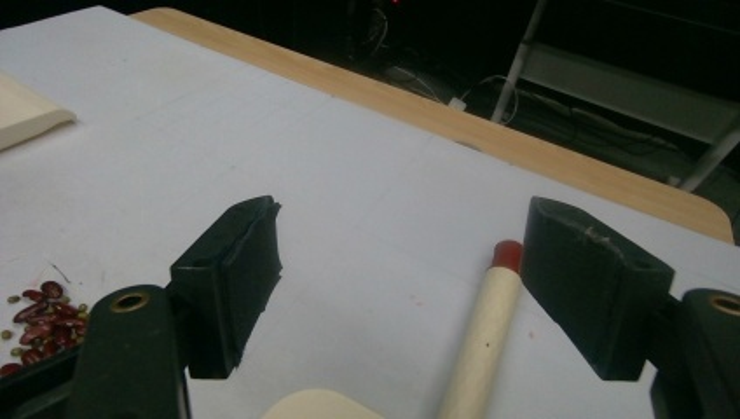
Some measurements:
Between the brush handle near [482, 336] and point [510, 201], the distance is 138 mm.
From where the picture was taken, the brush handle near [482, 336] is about 220 mm away.
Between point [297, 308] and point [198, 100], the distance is 263 mm.
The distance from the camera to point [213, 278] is 67 mm.
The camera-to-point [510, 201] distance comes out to 319 mm.
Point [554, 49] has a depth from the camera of 1433 mm.
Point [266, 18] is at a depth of 1407 mm.
